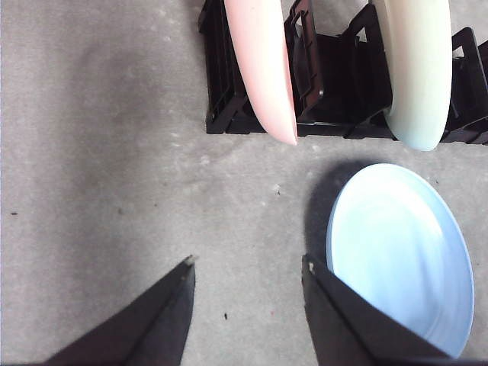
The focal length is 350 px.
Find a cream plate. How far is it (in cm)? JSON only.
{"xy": [415, 69], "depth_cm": 25.7}
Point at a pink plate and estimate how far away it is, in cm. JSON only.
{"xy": [264, 61], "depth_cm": 21.7}
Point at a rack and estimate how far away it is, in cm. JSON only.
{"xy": [335, 84], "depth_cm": 38.1}
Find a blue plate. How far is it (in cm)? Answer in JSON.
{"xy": [399, 252], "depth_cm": 37.8}
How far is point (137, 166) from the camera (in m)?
0.297
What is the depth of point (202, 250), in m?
0.301
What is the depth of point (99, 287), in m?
0.266
